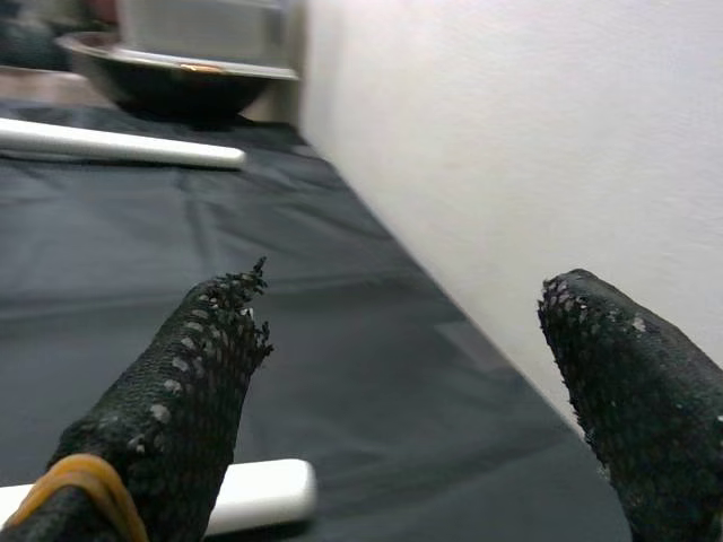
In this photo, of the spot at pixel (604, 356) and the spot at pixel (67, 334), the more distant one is the spot at pixel (67, 334).
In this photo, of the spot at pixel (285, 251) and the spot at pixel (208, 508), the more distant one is the spot at pixel (285, 251).
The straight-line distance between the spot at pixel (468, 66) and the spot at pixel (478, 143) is 3 in.
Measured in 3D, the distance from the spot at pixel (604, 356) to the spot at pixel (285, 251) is 16 in.
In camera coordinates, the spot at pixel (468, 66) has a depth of 18 in.
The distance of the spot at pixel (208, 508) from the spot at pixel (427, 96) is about 20 in.
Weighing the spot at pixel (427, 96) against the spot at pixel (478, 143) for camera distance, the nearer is the spot at pixel (478, 143).
